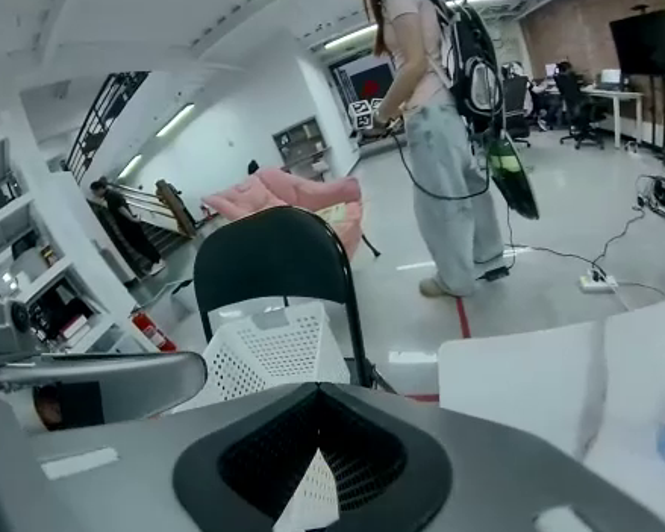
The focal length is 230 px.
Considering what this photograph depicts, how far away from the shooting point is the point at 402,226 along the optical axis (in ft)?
6.237

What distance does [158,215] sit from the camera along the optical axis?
4026 millimetres

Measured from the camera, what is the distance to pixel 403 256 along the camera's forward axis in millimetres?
1535

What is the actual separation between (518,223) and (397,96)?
1.281 m

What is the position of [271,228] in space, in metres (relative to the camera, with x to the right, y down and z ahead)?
(-0.121, -0.076, 0.445)

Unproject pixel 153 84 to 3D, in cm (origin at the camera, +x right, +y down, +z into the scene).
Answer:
(-286.6, -300.4, 254.4)

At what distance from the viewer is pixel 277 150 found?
389.3 cm

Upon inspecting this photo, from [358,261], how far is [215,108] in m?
4.352

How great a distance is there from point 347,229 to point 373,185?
2.301m

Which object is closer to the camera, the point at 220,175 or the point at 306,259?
the point at 306,259

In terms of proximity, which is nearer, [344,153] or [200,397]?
[200,397]

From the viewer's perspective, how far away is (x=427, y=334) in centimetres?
98.6

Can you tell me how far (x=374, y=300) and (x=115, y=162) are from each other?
663.8 cm

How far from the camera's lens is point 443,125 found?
697mm

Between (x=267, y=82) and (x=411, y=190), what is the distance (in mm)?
3135

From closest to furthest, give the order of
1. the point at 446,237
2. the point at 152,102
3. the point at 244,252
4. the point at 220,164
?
1. the point at 244,252
2. the point at 446,237
3. the point at 152,102
4. the point at 220,164

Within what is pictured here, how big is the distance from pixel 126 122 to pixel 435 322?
566.2cm

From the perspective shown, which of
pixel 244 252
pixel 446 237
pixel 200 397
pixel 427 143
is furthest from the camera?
pixel 446 237

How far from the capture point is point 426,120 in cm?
70.4

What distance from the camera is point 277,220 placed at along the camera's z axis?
438 millimetres

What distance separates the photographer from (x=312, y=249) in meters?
0.414

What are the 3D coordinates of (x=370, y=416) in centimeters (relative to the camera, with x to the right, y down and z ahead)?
(1.4, 5.4, 7.3)

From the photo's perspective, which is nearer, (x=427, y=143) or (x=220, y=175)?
(x=427, y=143)
